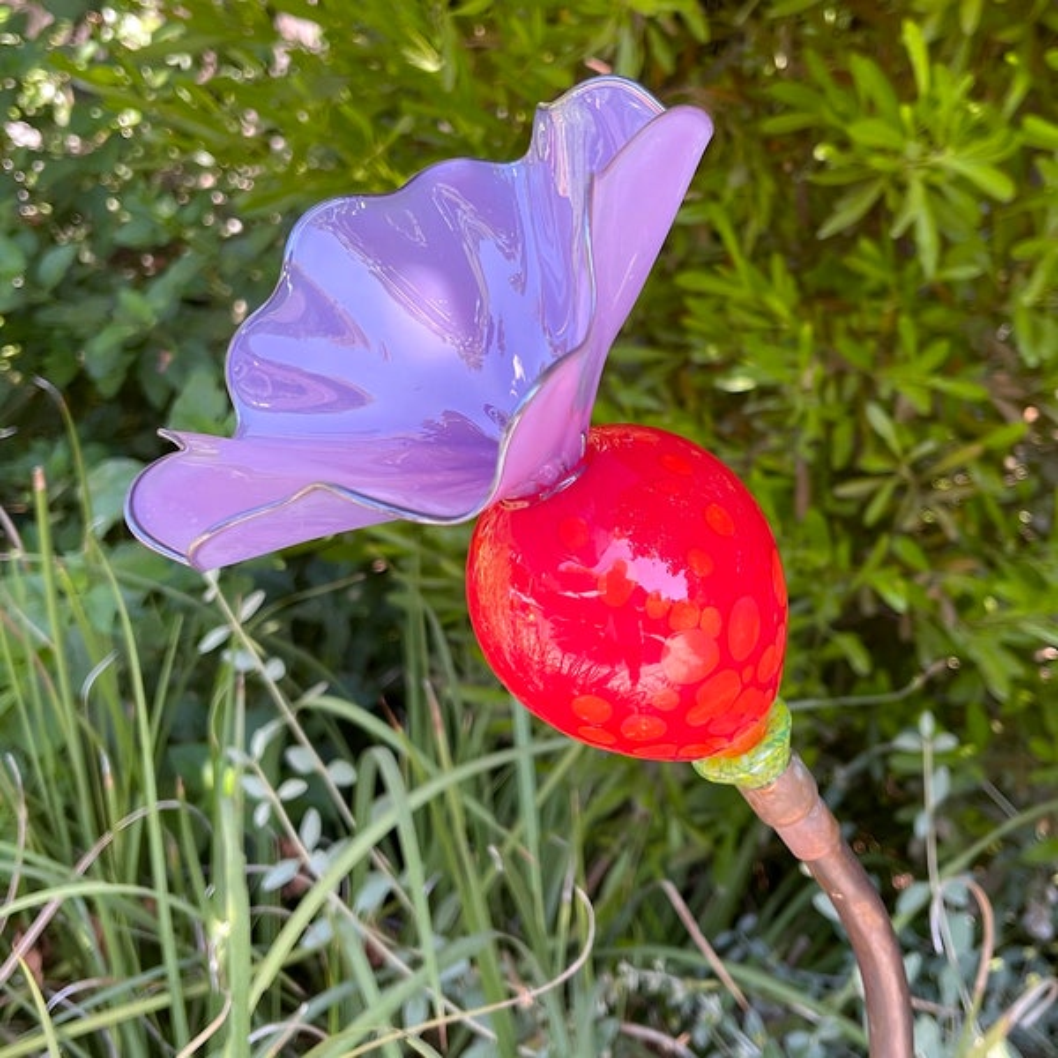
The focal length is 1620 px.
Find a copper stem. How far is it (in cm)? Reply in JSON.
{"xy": [847, 900], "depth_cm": 57.5}
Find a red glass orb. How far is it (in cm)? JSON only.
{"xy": [637, 602], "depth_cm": 50.5}
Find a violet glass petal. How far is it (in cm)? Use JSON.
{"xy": [434, 337], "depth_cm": 54.2}
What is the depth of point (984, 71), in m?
0.726
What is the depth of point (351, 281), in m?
0.545
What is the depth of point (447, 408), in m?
0.536
